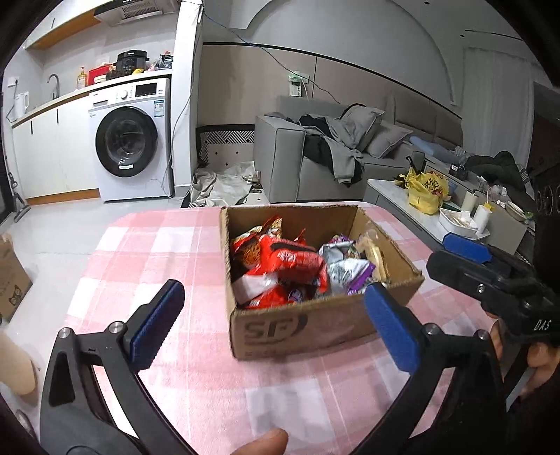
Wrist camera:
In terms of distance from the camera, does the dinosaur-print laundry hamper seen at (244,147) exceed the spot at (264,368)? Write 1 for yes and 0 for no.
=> I don't see any dinosaur-print laundry hamper in this image.
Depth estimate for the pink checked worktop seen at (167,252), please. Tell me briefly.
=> The pink checked worktop seen at (167,252) lies at roughly 0.39 m from the camera.
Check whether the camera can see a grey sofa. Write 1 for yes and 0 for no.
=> 1
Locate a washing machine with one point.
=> (132,140)
